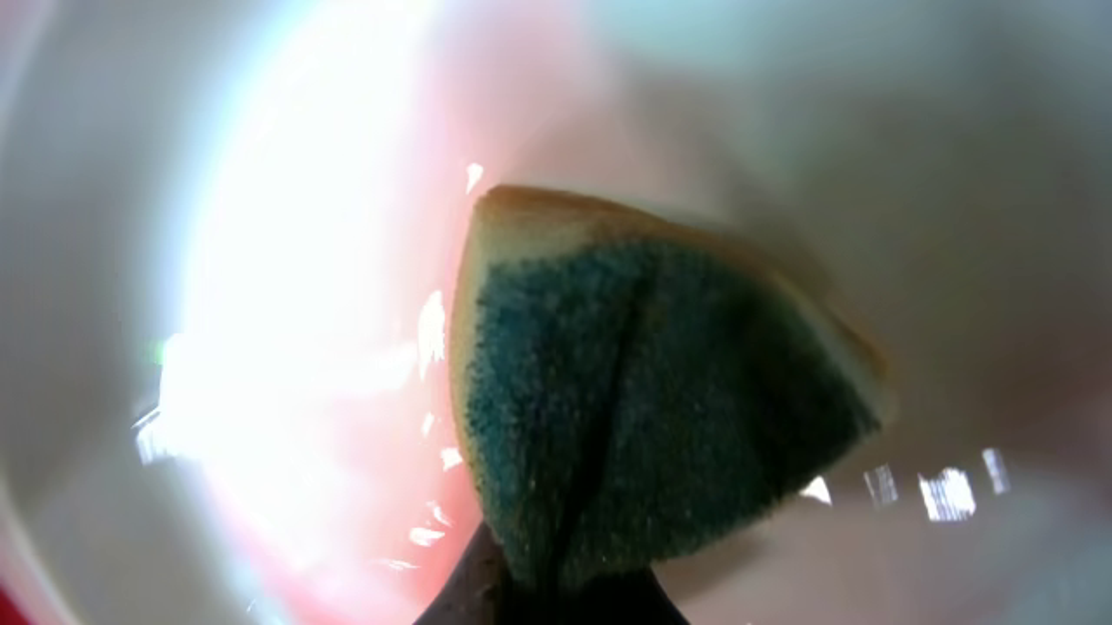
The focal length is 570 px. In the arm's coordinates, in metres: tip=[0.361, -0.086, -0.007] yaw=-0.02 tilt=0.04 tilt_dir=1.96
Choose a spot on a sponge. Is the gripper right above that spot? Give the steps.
Sponge: pixel (666, 388)
Spot straight below the gripper: (551, 494)
Error right in the picture ≈ 0.016 m
Error up in the picture ≈ 0.027 m
Picture right, in the arm's axes = (cos(yaw), sin(yaw)) = (cos(-0.02), sin(-0.02)) = (1.000, -0.020)
Picture up, in the arm's axes = (-sin(yaw), cos(yaw)) = (0.020, 1.000)
Move = error right × picture right + error up × picture up = 0.016 × (1.000, -0.020) + 0.027 × (0.020, 1.000) = (0.017, 0.027) m
New position = tip + move = (0.361, -0.086) + (0.017, 0.027) = (0.378, -0.059) m
Length of the move = √(0.017² + 0.027²) = 0.032 m
Lined up (within 0.02 m)? 0.032 ≥ 0.02, so no
